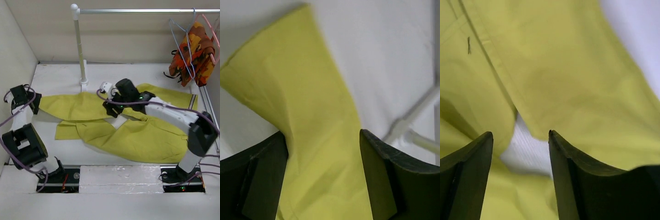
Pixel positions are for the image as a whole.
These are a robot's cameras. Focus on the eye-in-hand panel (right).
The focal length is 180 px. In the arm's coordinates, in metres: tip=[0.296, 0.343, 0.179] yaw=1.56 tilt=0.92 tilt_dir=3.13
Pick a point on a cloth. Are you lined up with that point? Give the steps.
Cloth: at (563, 60)
Spot straight below the gripper: (523, 127)
Offset right in the picture: about 0.064 m
Offset up in the picture: about 0.106 m
Picture right, in the arm's axes = (cos(yaw), sin(yaw)) = (cos(1.56), sin(1.56)) = (0.011, 1.000)
Picture up, in the arm's axes = (-sin(yaw), cos(yaw)) = (-1.000, 0.011)
Move = offset right * picture right + offset up * picture up = 0.064 * (0.011, 1.000) + 0.106 * (-1.000, 0.011) = (-0.105, 0.065) m
Goal = tip + move = (0.296, 0.343) + (-0.105, 0.065) = (0.191, 0.408) m
Length of the move = sqrt((-0.105)^2 + 0.065^2) = 0.123 m
Lined up (within 0.02 m)? 0.123 >= 0.02, so no
